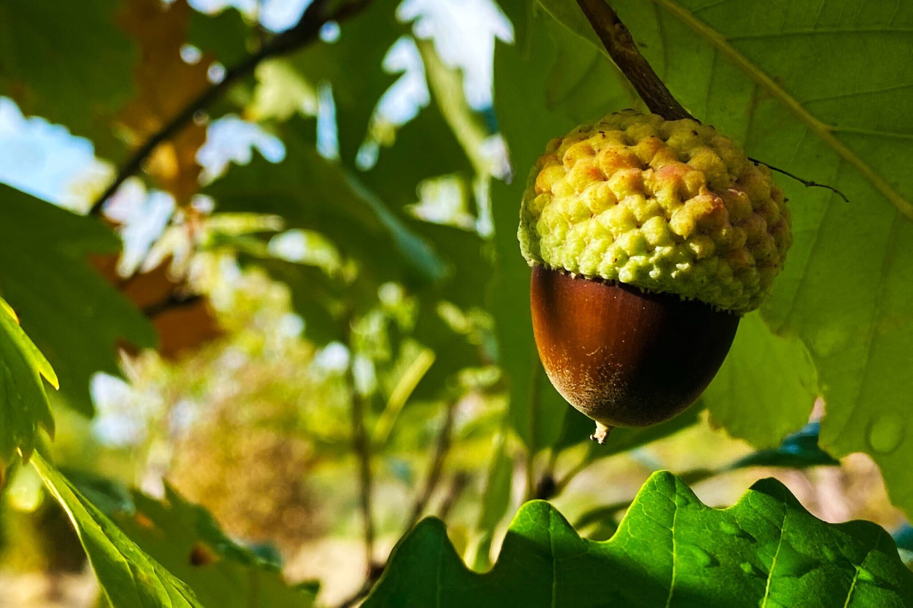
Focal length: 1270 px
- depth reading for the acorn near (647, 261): 11.2cm
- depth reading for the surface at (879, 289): 12.4cm
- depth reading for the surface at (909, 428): 12.8cm
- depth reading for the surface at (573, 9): 11.5cm
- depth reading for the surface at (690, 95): 12.0cm
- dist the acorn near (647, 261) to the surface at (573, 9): 2.4cm
